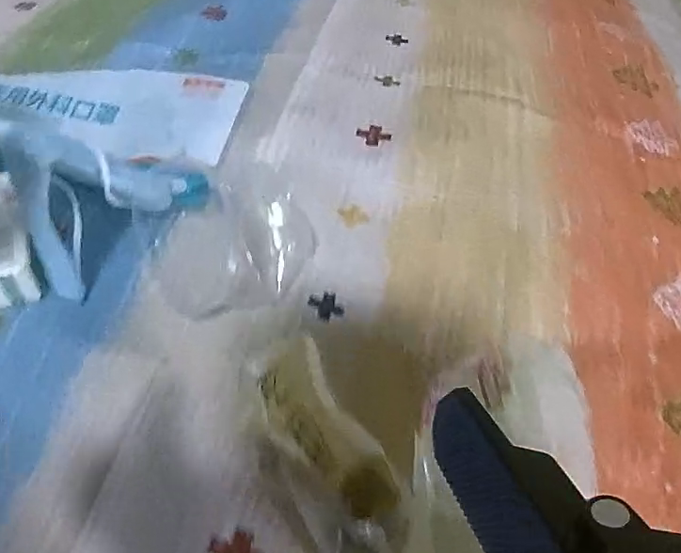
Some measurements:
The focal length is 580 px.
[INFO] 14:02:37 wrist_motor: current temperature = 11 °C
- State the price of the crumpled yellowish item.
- Can't tell from the photo.
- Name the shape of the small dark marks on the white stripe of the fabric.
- Small crosses.
- If you measured from the camera, would the point at (423, 506) or the point at (356, 311) be closer?
- The point at (423, 506)
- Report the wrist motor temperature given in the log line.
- The wrist motor temperature is 11 °C.
- Depth-wise, the crumpled yellowish wrapper @ (334, 453) or the point at (219, 277): which comes first?
- The crumpled yellowish wrapper @ (334, 453)
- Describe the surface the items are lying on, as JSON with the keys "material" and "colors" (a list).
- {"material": "fabric", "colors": ["blue", "white", "yellow", "orange", "green"]}
